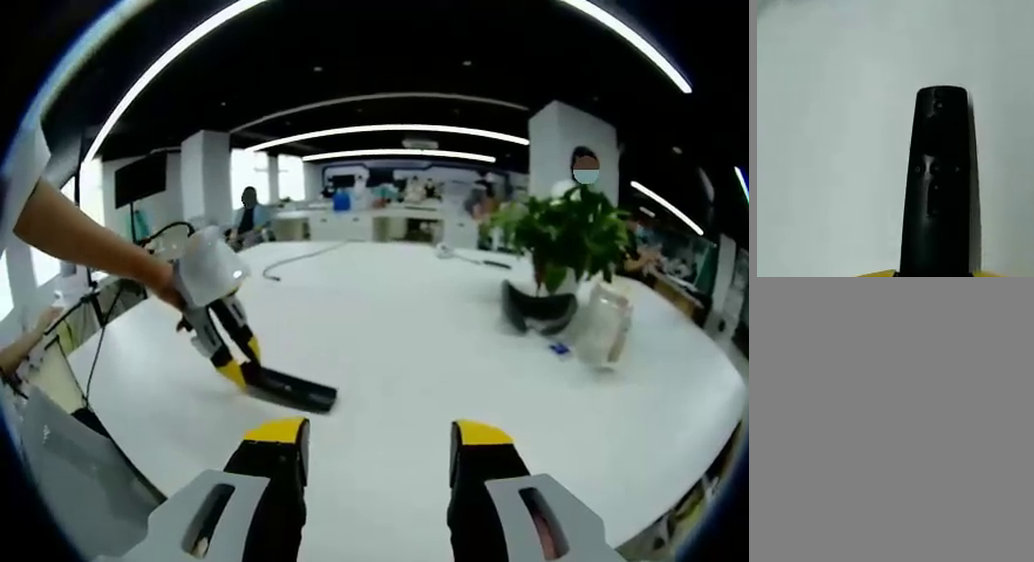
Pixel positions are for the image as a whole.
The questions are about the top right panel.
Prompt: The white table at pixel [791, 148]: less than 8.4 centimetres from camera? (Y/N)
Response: N.

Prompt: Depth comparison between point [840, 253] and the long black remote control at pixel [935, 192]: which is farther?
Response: Point [840, 253] is the more distant one.

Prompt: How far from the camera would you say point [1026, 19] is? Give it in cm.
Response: Its depth is about 20.6 centimetres.

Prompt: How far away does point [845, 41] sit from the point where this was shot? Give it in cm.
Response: Close to 24.1 centimetres.

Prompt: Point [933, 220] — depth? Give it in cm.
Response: I'd say 11.3 centimetres.

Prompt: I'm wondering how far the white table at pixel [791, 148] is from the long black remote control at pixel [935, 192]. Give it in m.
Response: About 0.136 metres, straight-line.

